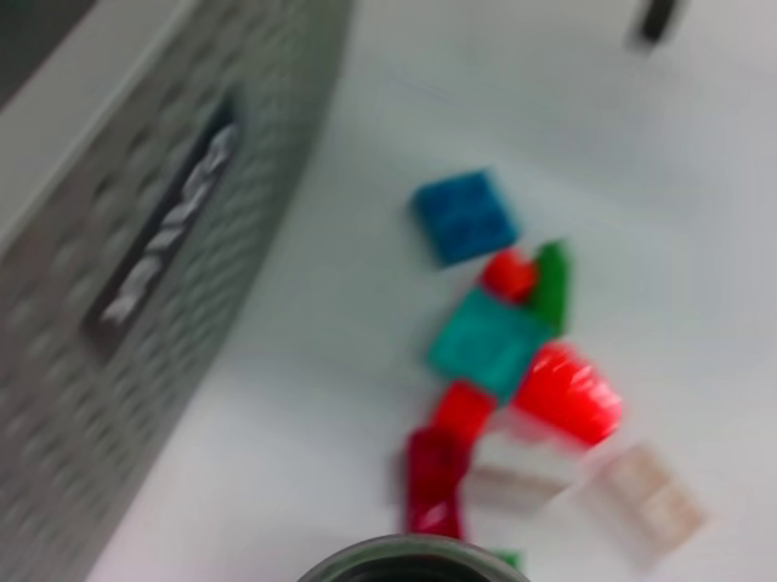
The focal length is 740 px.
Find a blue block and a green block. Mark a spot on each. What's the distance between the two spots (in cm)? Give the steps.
Blue block: pixel (465, 218), depth: about 26.9 cm
Green block: pixel (549, 300), depth: about 25.4 cm
Difference in the image plane: about 4.0 cm
Depth difference = 26.9 - 25.4 = 1.5 cm
Distance = sqrt(difference in the image plane^2 + depth difference^2) = sqrt(4.0^2 + 1.5^2) = 4.3 cm
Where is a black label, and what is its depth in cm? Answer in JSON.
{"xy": [119, 303], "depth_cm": 13.5}
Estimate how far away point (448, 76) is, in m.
0.313
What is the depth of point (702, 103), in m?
0.330
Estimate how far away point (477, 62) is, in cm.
31.9
